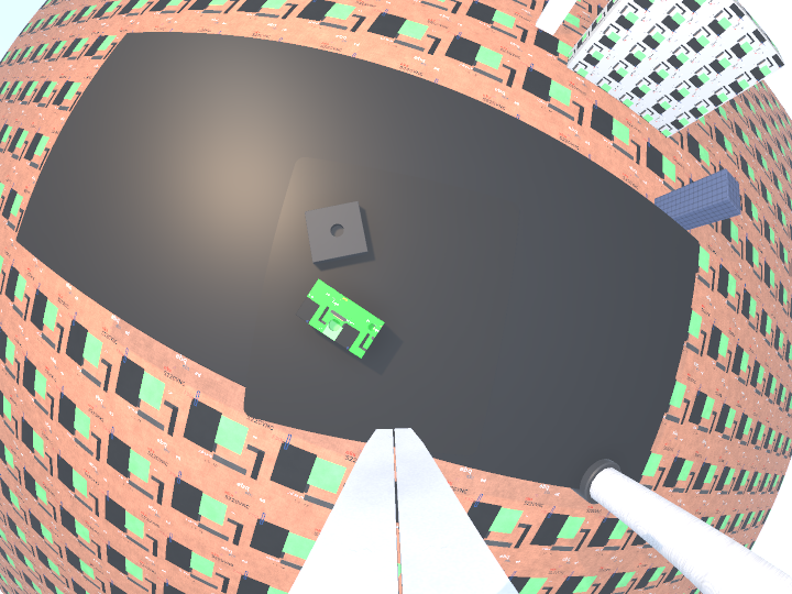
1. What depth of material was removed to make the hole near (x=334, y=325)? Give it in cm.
~1cm
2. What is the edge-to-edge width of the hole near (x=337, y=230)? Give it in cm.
~2cm
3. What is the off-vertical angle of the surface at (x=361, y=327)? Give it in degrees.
~89°
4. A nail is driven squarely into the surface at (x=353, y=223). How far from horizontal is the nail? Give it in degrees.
~90°
